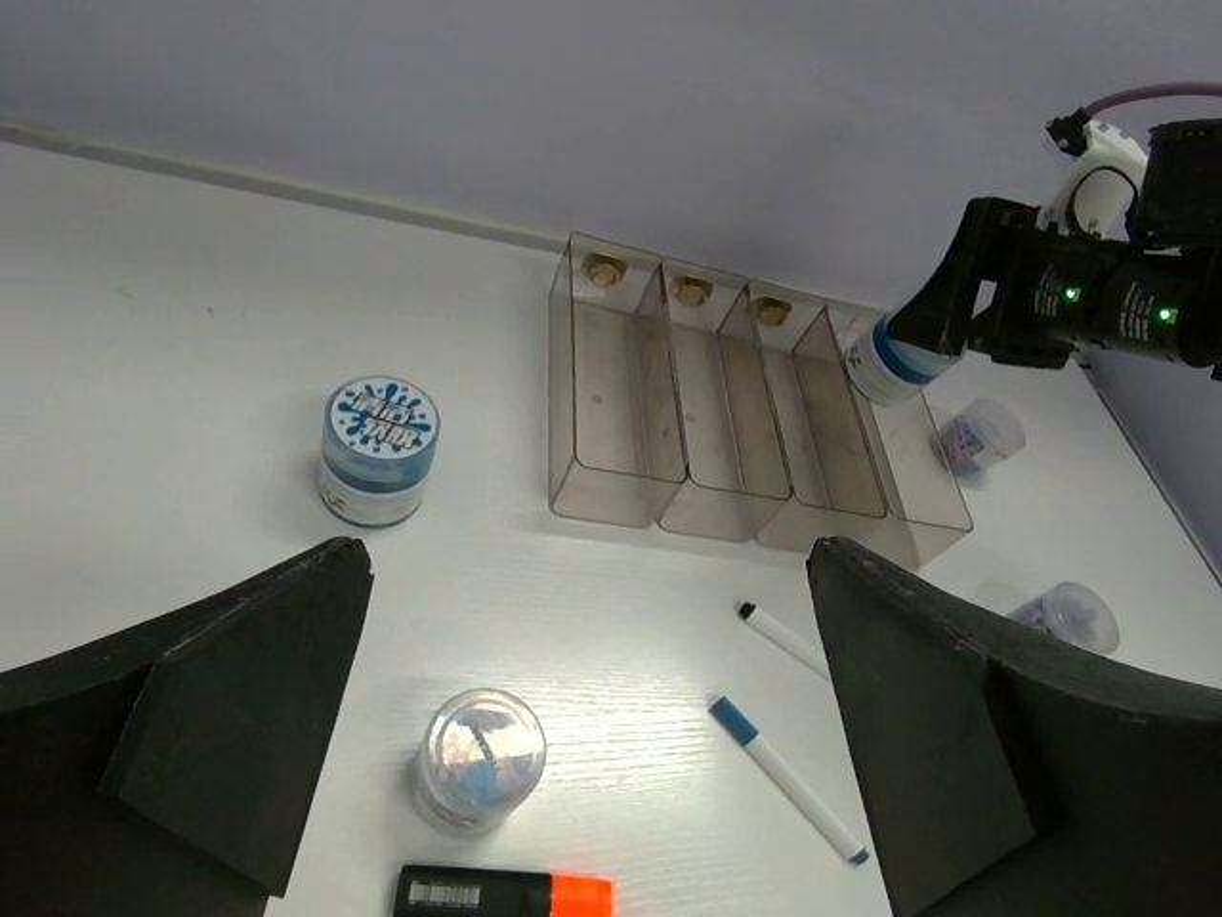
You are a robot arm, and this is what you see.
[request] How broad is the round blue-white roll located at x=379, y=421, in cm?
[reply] ~5.8cm
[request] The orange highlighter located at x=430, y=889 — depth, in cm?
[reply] ~34.5cm
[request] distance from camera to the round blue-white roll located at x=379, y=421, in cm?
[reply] ~41.9cm
